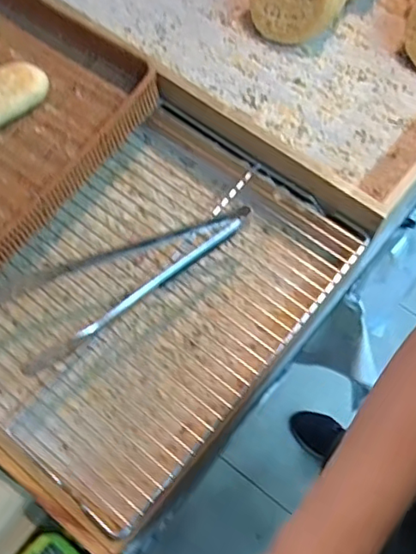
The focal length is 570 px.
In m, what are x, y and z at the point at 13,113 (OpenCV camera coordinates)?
(-0.227, -0.189, 0.663)

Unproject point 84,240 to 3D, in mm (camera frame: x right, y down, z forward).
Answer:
(-142, -41, 651)

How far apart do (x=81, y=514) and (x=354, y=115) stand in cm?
57.2

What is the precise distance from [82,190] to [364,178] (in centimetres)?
33.5

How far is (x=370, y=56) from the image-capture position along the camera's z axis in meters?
0.787

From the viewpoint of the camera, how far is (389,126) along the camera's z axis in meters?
0.737

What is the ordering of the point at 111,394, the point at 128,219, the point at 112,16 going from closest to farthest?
the point at 111,394 → the point at 128,219 → the point at 112,16

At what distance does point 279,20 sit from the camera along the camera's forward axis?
78.1 cm

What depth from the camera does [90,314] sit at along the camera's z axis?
637 millimetres

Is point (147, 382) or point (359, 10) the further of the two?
point (359, 10)

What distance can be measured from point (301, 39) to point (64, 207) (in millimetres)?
401

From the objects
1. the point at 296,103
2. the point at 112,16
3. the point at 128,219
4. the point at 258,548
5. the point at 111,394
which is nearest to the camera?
the point at 111,394

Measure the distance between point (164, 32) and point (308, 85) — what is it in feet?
0.729

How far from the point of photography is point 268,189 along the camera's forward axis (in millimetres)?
650

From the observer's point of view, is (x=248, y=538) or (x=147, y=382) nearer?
(x=147, y=382)

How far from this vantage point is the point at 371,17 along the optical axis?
2.718 ft

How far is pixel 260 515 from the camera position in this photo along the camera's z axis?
1301 mm

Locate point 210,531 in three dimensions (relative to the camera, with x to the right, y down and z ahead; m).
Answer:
(0.006, 0.586, 1.273)

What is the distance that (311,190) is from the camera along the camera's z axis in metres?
0.637

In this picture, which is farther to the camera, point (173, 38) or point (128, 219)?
point (173, 38)

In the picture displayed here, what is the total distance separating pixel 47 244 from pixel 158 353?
0.174m

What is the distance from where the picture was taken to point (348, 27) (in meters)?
0.817

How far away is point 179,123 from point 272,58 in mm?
191
